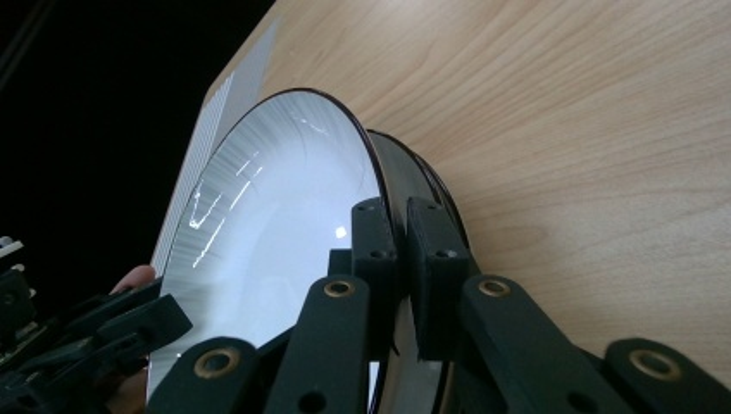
> From where the camera sits, does the point at 338,114 lie nearer than the top plate at 276,240?
Yes.
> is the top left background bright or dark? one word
Dark
> Tell me how far into the scene the point at 362,235 sits, measured from the camera. Measure in cm.
8.4 cm.
> What depth would a depth sensor at the camera report for the point at 199,133? Measure in cm.
68.5 cm.
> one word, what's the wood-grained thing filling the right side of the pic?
Table
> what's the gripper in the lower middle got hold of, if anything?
It has its jaws on the rims of some round dishes.
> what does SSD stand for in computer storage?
Solid-state drive
